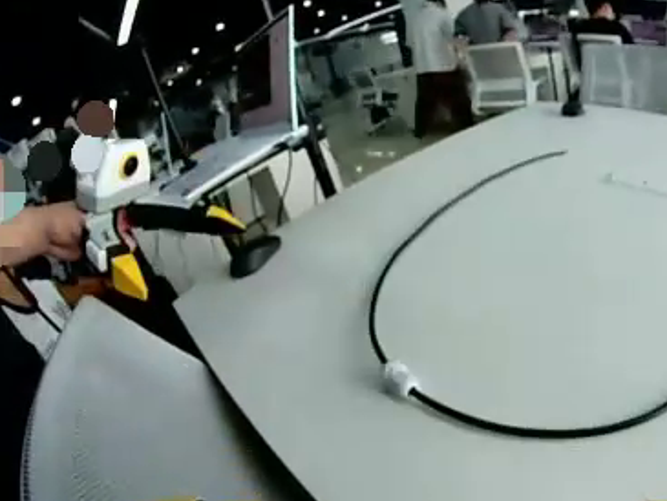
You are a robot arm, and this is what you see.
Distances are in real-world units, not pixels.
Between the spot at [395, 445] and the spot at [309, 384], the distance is 128 mm.
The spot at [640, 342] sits 233 mm from the camera.
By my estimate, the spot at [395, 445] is 262 mm from the camera.
